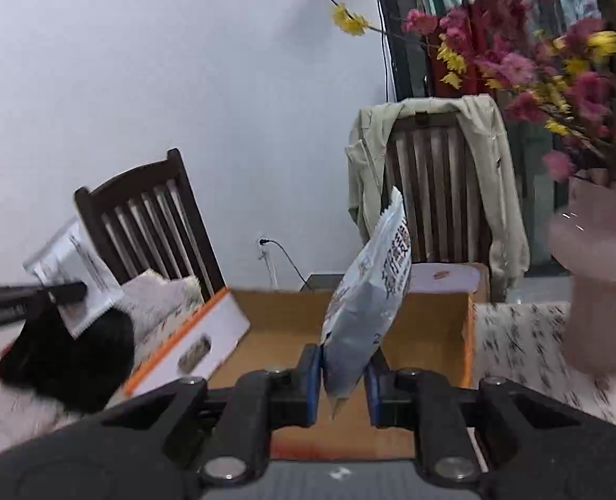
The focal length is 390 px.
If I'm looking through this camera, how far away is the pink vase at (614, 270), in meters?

Approximately 0.254 m.

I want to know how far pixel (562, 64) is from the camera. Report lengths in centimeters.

Approximately 22.8 cm.

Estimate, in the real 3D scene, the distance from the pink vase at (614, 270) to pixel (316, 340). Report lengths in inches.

Approximately 14.2 in.

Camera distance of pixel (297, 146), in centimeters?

Approximately 175.6 cm.

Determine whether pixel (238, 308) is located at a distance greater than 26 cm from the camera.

Yep.

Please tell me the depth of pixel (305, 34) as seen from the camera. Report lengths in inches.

Approximately 61.2 in.

